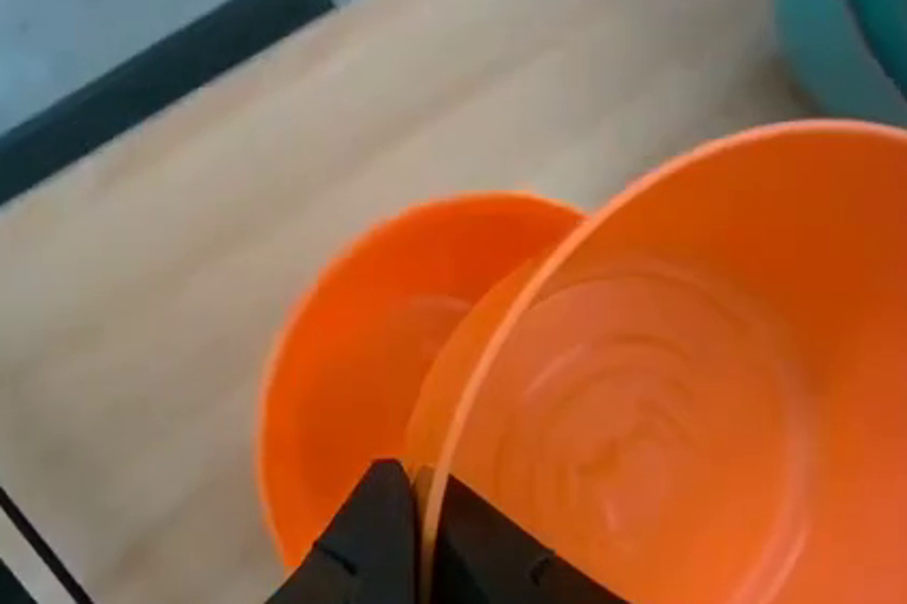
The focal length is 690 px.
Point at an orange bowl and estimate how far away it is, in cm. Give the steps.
Pixel: (398, 291)
Opposite edges: (261, 494), (493, 193)
Size in the image = √((493 − 261)² + (494 − 193)²) = 380 px
Physical size ≈ 8.7 cm
Distance = focal length × physical size ÷ size in the image = 690 × 8.7 ÷ 380 = 15.8 cm
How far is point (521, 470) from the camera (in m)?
0.131
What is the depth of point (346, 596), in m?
0.065
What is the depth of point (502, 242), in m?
0.169
